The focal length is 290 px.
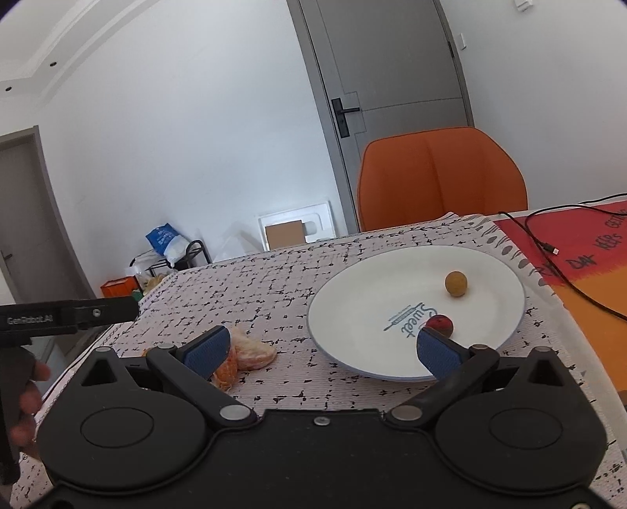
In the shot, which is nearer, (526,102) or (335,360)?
(335,360)

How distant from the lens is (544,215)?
1.383ft

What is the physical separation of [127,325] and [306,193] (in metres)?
1.448

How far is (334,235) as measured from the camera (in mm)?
1796

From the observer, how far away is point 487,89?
1.111 metres

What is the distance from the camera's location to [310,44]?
4.458 feet

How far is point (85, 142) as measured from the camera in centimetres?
172.3

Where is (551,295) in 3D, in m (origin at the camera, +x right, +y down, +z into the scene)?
(0.229, 0.037, 0.224)

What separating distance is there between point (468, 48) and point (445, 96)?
1.136 feet

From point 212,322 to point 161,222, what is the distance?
76.73 inches

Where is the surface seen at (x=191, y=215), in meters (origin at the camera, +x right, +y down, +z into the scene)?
(-0.921, -0.302, 1.919)

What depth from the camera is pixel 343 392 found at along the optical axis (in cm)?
22.4

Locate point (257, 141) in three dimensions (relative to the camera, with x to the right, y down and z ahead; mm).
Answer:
(-394, -713, 1657)

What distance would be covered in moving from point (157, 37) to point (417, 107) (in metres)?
1.847

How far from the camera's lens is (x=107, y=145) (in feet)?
5.663

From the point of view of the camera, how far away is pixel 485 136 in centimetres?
68.8

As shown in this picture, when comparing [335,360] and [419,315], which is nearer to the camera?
[335,360]

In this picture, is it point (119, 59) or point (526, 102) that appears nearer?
point (526, 102)

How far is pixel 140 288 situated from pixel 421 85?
8.058 feet

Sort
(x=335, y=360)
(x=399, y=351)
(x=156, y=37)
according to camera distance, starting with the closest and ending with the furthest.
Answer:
(x=335, y=360) < (x=399, y=351) < (x=156, y=37)

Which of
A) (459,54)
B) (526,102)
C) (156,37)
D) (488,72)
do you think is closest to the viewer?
(526,102)

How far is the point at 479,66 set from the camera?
42.69 inches

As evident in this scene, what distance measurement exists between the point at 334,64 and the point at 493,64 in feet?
2.894
